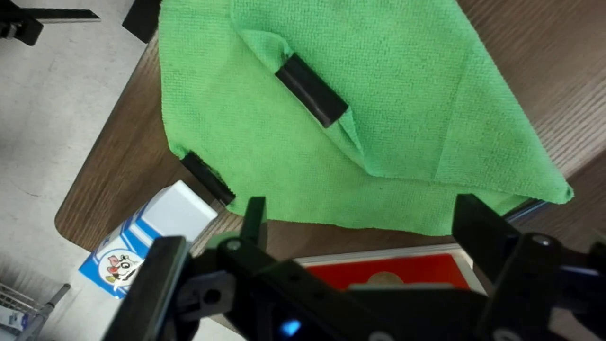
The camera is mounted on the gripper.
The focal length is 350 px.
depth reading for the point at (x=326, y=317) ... 7.5 centimetres
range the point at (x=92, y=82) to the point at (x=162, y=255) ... 104.9 centimetres
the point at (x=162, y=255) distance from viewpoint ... 10.5 centimetres
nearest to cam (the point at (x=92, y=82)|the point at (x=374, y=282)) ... the point at (x=374, y=282)
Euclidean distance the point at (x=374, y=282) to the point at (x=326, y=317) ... 16.4 centimetres
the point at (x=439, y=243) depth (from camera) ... 27.7 centimetres
